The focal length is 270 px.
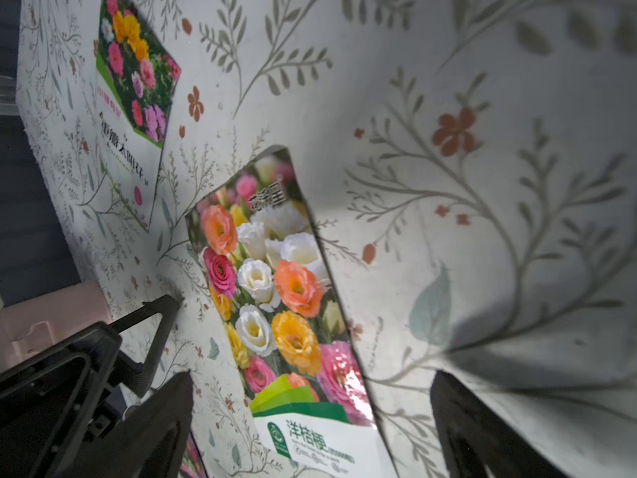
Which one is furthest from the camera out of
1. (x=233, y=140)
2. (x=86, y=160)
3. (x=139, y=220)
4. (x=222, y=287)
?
(x=86, y=160)

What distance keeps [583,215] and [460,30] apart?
58 millimetres

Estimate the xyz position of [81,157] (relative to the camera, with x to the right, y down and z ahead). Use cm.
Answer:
(-27.8, -8.9, 30.8)

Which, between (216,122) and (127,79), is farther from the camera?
(127,79)

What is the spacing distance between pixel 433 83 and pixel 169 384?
4.67 inches

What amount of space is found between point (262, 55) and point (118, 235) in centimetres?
27.5

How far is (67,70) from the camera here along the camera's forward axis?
26.8 centimetres

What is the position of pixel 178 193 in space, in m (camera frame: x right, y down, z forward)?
(-0.102, -0.031, 0.193)

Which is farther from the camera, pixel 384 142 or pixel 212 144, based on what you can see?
pixel 212 144

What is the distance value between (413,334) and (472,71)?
0.087 metres

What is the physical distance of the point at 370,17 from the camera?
8.9cm

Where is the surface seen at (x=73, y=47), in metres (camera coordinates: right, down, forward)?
(-0.229, -0.166, 0.244)

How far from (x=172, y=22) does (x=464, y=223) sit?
0.594 ft

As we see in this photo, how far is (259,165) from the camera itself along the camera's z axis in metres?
0.136

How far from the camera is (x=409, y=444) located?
0.404 ft

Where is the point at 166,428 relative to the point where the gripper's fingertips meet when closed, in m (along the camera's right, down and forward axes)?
(-0.041, -0.001, -0.023)

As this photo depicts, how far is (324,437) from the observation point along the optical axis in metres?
0.160

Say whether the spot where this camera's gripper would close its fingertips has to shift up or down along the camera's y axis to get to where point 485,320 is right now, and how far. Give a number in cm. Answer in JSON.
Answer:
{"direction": "up", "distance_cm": 2.3}

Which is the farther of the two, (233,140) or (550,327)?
(233,140)

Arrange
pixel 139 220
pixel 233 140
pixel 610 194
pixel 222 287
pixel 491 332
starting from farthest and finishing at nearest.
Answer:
pixel 139 220
pixel 222 287
pixel 233 140
pixel 491 332
pixel 610 194

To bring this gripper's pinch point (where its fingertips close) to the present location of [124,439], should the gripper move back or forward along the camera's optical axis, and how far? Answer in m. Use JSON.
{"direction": "back", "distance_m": 0.033}

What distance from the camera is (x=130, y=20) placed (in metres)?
0.174

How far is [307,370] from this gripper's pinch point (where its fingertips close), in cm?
6.3

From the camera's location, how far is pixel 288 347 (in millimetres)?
161

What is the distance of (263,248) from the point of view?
151 millimetres

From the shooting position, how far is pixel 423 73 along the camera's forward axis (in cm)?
8.3
